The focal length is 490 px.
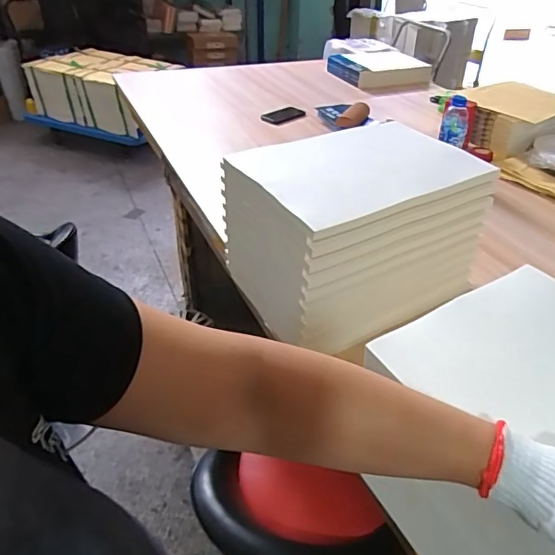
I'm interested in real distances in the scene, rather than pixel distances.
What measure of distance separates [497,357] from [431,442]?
0.184 m

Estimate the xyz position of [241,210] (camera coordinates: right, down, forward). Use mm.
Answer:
(-50, -110, 775)

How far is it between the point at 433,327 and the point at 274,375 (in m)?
0.219

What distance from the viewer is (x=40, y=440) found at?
29.4 cm

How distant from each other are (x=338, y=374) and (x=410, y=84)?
1.790 meters

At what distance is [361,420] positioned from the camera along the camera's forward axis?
36.4cm

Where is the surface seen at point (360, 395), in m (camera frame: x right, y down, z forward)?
(0.064, 0.085, 0.366)

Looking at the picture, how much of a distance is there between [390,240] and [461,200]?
5.88 inches

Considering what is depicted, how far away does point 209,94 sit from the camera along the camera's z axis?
1682 mm

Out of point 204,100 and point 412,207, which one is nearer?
point 412,207

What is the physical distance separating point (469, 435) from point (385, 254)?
1.267 ft

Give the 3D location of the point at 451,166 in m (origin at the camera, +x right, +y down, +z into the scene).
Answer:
(0.280, -0.180, 0.732)

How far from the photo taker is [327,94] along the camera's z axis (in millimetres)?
1713

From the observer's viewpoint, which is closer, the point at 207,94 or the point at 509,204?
the point at 509,204

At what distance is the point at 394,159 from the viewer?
0.764 metres

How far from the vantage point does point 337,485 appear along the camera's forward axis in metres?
0.876

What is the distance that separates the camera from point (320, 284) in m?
0.677

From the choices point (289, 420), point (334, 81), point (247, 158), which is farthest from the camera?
point (334, 81)

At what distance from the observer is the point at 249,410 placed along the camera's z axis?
1.201 ft

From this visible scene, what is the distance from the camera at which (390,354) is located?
1.602 feet

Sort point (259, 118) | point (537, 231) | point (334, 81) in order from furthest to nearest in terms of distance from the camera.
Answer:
point (334, 81) → point (259, 118) → point (537, 231)

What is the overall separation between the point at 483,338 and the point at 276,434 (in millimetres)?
261

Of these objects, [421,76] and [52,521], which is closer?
[52,521]
